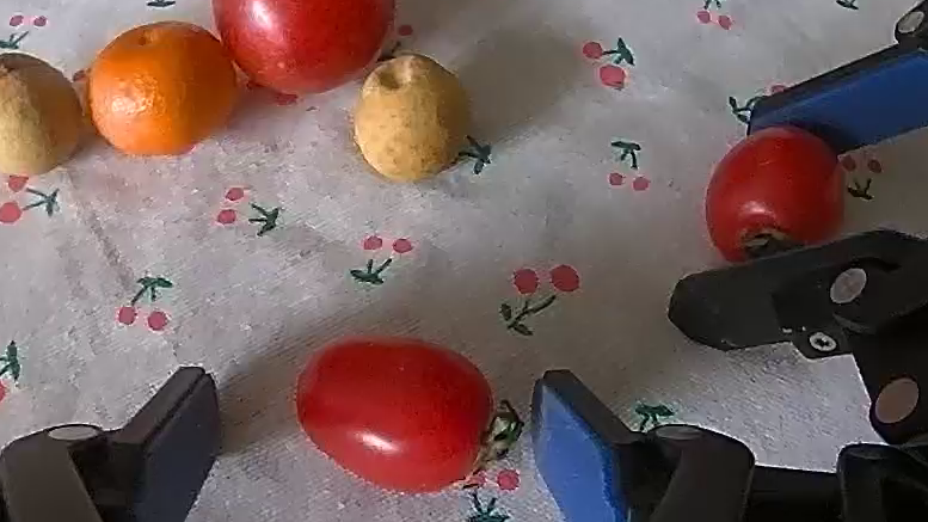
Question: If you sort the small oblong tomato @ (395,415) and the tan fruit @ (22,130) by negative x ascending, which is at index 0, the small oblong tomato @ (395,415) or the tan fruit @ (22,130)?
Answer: The small oblong tomato.

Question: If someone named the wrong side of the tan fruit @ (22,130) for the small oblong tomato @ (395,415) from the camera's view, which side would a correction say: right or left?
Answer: Right.

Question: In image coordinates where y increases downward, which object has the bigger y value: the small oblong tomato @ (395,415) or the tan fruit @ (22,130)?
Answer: The small oblong tomato.

